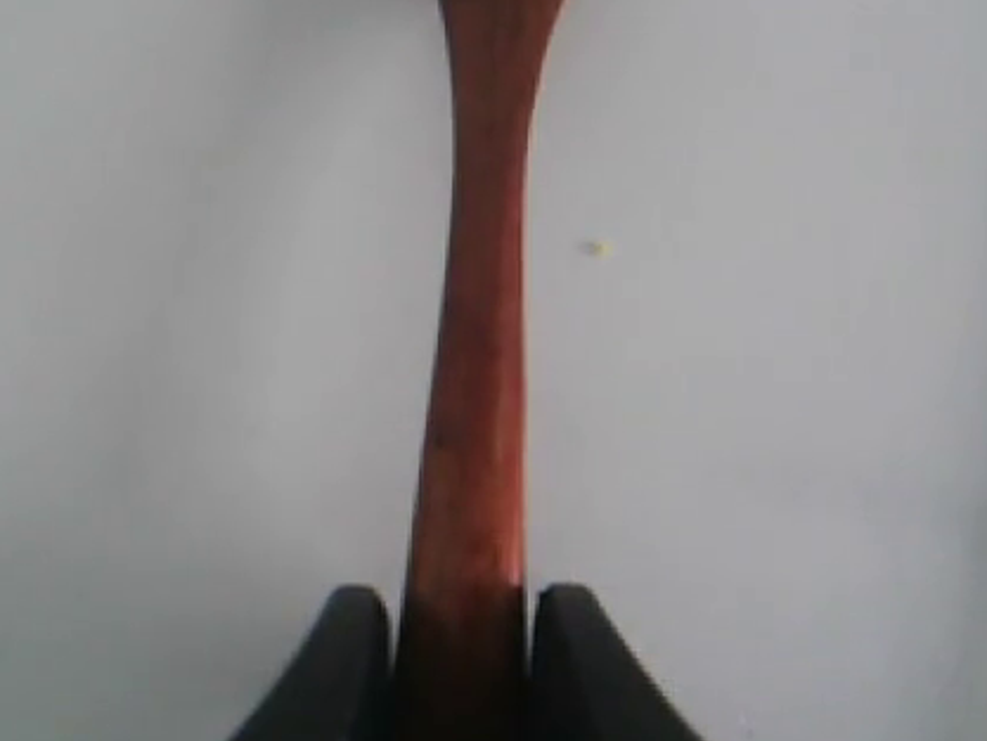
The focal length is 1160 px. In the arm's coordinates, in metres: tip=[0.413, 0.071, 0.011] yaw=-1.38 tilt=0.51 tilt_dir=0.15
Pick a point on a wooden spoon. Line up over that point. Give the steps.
Wooden spoon: pixel (476, 368)
Going straight down, the gripper lands at: (460, 671)
Offset right in the picture ~ 0.001 m
Offset up in the picture ~ 0.030 m
Picture right, in the arm's axes = (cos(yaw), sin(yaw)) = (cos(-1.38), sin(-1.38)) = (0.190, -0.982)
Picture up, in the arm's axes = (-sin(yaw), cos(yaw)) = (0.982, 0.190)
Move = offset right * picture right + offset up * picture up = 0.001 * (0.190, -0.982) + 0.030 * (0.982, 0.190) = (0.030, 0.005) m
New position = tip + move = (0.413, 0.071) + (0.030, 0.005) = (0.443, 0.076) m
Length of the move = sqrt(0.030**2 + 0.005**2) = 0.030 m
Lined up to begin with (within 0.02 m)? 0.030 >= 0.02, so no
